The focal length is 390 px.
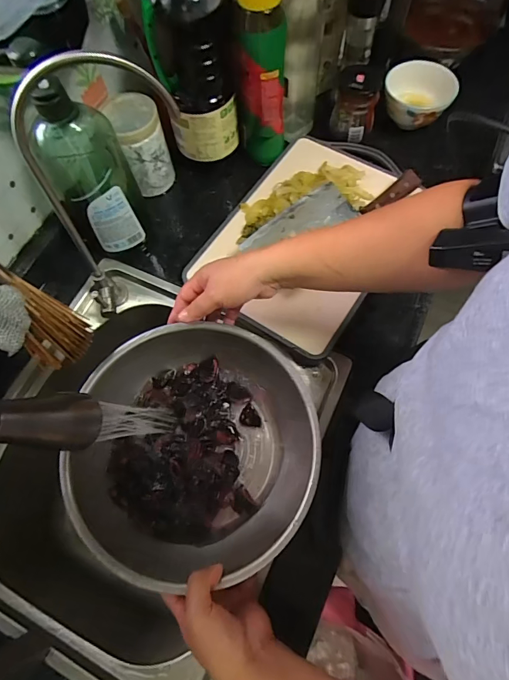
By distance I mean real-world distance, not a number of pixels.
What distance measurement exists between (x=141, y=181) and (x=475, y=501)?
630mm

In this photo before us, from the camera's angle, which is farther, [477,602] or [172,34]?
[172,34]

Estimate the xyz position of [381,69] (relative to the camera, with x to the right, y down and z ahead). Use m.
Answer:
(0.229, -0.484, 0.705)

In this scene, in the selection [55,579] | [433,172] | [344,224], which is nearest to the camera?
[344,224]

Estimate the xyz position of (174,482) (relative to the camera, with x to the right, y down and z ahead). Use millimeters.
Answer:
(-92, 164, 444)

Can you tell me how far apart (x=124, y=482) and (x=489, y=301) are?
406 mm

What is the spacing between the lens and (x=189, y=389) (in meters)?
0.48

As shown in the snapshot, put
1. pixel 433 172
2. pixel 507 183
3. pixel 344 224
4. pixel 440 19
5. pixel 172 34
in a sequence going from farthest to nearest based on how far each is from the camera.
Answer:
pixel 440 19, pixel 433 172, pixel 172 34, pixel 344 224, pixel 507 183

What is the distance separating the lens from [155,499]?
43.3cm

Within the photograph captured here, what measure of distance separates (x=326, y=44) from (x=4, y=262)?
0.62 meters

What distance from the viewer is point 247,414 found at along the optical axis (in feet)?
1.55

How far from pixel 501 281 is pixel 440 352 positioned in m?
0.06

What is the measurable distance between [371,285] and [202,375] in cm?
23.1

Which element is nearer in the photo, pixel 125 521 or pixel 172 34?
pixel 125 521

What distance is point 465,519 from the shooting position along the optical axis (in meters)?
0.18

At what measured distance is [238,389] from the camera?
19.31 inches

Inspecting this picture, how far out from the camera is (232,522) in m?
0.43

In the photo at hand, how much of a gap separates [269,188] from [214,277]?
0.28 meters

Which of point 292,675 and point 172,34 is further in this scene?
point 172,34

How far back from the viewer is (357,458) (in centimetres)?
39.9

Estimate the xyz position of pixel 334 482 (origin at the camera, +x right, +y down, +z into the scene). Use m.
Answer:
(0.111, 0.198, 0.536)

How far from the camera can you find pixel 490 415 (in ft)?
0.64

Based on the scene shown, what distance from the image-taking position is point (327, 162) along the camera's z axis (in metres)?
0.63
